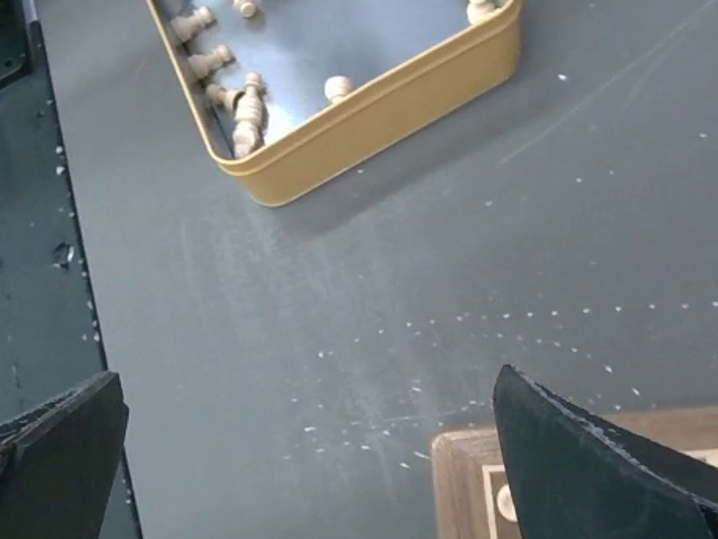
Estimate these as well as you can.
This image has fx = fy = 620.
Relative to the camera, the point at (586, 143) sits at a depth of 0.342 metres.
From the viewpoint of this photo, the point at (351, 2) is 0.406 metres away.
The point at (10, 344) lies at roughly 0.395 metres from the camera.
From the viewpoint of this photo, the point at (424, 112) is 0.359 metres away.
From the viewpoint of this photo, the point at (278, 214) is 0.378 metres away.
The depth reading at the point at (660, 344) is 0.302 metres.
